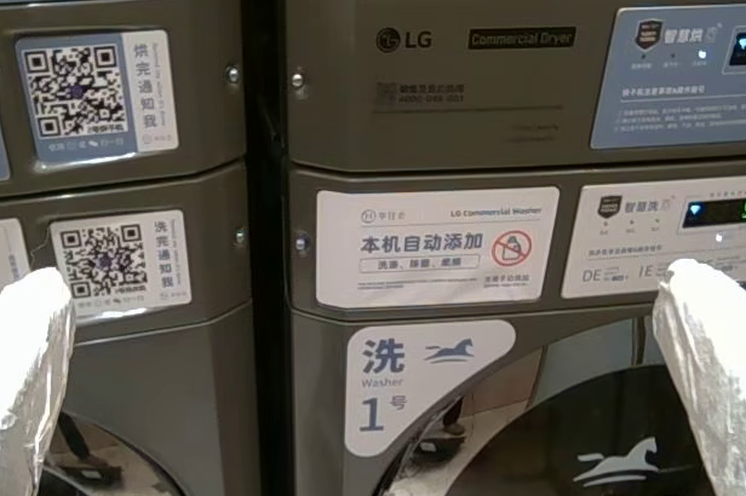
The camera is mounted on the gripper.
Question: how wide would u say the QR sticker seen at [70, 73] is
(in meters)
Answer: Approximately 0.064 m.

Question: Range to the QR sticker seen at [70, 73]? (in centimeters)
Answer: Approximately 53.3 cm.

